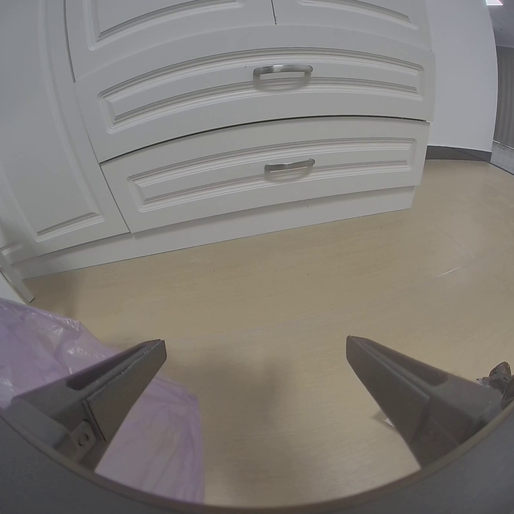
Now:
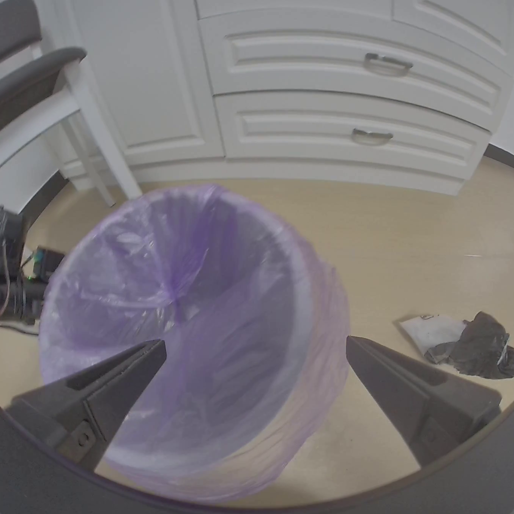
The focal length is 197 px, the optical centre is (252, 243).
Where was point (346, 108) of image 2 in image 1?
[248, 143]
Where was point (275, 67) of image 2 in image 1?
[154, 116]
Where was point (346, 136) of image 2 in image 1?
[259, 177]
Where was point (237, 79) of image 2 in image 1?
[118, 140]
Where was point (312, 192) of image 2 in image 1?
[237, 253]
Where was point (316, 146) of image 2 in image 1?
[227, 198]
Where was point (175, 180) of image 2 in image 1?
[91, 266]
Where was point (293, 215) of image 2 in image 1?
[212, 289]
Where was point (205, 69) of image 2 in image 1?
[87, 136]
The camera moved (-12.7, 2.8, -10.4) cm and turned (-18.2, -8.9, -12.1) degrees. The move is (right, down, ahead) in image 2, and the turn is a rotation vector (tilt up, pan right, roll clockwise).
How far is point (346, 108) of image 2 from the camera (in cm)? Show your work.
In image 1: (248, 143)
Lens distortion: too large to triangulate
Depth ≈ 38.2 cm
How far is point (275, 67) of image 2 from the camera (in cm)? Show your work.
In image 1: (154, 116)
Lens distortion: too large to triangulate
Depth ≈ 33.6 cm
